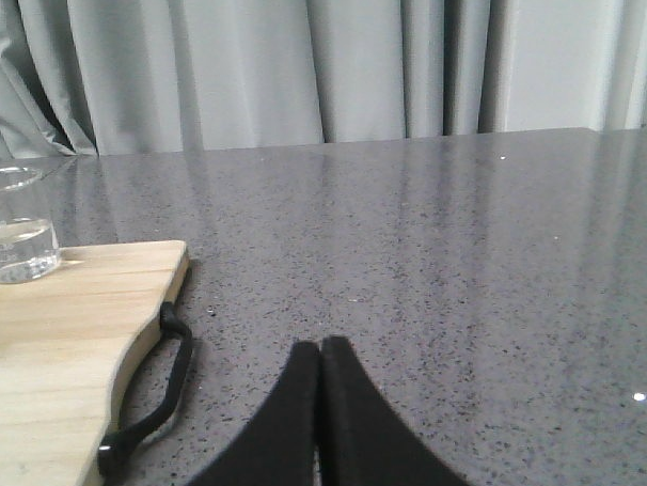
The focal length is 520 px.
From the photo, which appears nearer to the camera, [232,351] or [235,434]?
[235,434]

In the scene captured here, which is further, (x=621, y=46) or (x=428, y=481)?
(x=621, y=46)

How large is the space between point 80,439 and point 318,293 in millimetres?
164

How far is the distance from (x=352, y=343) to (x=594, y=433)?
0.385ft

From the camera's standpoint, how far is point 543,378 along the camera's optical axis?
0.819ft

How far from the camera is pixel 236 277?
35.7 centimetres

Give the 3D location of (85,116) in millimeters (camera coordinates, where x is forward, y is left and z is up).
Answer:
(673, 304, 161)

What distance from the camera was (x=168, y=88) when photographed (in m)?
0.676

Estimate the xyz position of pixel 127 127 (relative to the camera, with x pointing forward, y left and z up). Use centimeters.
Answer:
(68.3, 25.5, 15.0)

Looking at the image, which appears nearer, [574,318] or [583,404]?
[583,404]

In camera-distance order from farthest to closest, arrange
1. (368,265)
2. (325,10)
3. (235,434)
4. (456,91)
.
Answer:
(456,91), (325,10), (368,265), (235,434)

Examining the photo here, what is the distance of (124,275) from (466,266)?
0.223 metres

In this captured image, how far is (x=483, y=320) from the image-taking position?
29.6 cm

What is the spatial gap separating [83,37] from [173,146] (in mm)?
162

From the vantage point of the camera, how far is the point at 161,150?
2.313 ft

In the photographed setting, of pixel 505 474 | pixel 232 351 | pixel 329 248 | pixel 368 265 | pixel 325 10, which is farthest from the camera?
pixel 325 10

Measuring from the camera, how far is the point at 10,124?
0.671 metres

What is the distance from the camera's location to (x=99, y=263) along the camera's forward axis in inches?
13.55

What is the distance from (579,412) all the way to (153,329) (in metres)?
0.210

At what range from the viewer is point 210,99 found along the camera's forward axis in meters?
0.687

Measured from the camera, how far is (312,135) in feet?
2.282

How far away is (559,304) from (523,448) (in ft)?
0.394

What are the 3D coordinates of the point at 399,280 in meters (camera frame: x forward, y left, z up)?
(0.343, -0.050, -0.025)
